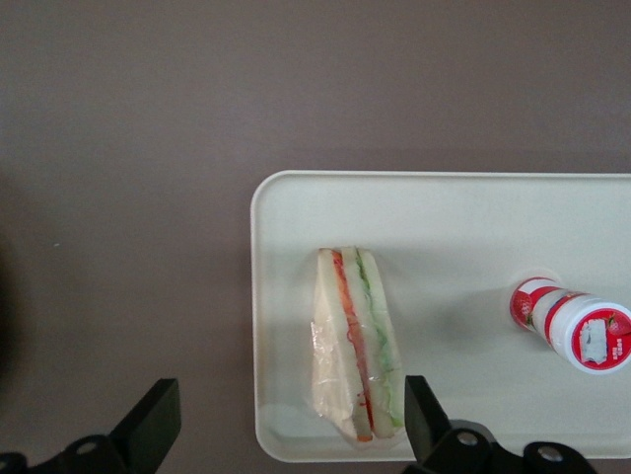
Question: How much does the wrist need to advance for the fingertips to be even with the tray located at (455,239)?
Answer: Approximately 17.8 centimeters.

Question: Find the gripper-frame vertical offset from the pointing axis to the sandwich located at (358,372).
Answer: Down 5.3 centimeters.

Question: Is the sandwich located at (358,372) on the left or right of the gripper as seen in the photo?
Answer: Right.

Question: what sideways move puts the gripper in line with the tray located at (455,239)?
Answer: Right 13.3 centimeters.

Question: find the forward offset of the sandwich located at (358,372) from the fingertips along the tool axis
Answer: Approximately 9.1 centimeters.

